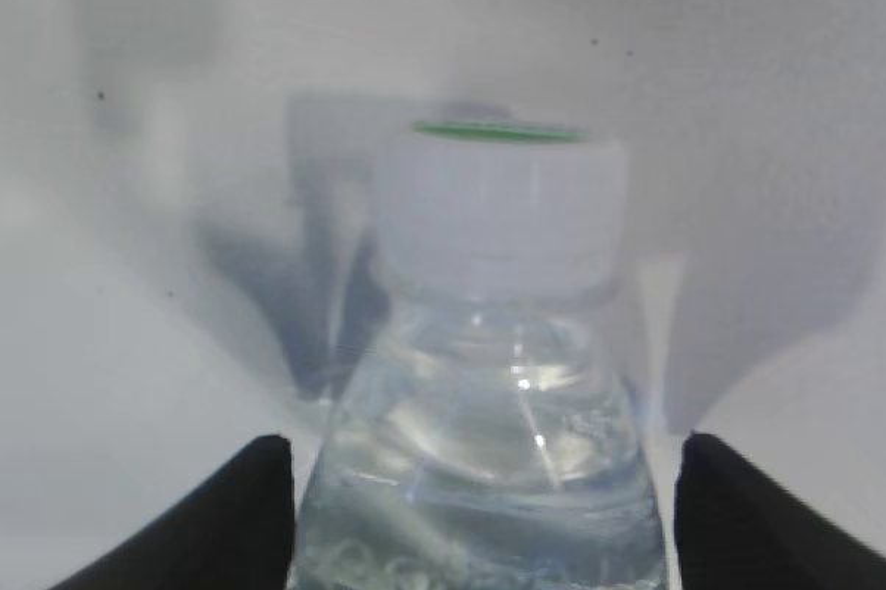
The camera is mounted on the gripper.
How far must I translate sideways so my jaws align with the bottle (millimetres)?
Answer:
Left by 1 mm.
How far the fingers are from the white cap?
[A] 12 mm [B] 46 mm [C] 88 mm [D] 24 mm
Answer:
[B] 46 mm
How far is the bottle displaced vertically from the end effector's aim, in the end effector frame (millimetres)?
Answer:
Down by 9 mm.
